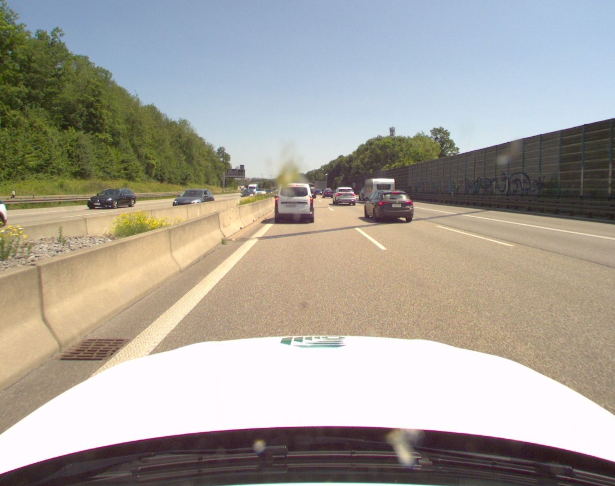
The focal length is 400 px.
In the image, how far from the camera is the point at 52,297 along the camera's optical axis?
401 centimetres

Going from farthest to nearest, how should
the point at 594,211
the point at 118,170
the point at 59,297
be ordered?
the point at 118,170 → the point at 594,211 → the point at 59,297

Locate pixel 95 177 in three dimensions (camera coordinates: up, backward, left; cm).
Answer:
(843, -5066, 2751)

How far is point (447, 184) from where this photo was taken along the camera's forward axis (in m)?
42.0

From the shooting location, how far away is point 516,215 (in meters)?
21.9

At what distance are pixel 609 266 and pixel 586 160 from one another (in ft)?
56.6

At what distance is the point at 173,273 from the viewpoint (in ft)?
22.8

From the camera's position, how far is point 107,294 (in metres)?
4.91

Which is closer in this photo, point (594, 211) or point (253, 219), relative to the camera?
point (253, 219)

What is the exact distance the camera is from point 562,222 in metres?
17.1

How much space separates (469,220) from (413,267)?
12.5 m

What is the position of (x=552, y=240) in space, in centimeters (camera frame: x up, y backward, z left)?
(12, -1154, -708)

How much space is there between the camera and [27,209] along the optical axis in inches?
374

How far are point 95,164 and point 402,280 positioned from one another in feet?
186

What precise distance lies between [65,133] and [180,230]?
163ft

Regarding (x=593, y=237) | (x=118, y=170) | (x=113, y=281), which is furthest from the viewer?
(x=118, y=170)

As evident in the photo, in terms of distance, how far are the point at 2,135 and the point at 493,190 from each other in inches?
1692

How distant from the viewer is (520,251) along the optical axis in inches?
376

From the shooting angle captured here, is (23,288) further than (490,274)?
No

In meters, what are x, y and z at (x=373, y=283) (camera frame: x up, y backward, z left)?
(-0.60, -6.48, -1.06)

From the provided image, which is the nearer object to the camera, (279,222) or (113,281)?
(113,281)

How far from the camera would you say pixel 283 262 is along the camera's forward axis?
8.33 m

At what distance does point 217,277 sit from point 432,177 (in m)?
44.3
